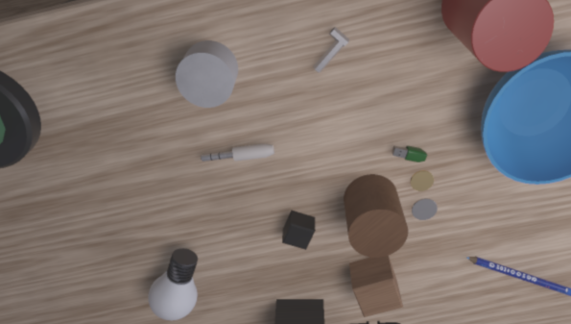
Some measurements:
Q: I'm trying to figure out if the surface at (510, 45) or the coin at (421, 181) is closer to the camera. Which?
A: surface at (510, 45)
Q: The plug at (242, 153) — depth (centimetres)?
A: 44.5
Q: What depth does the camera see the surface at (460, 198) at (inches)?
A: 18.7
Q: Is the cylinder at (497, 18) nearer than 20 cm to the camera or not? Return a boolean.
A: false
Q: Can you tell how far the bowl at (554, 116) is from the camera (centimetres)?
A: 42.6
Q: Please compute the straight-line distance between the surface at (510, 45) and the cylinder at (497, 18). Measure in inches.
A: 0.8
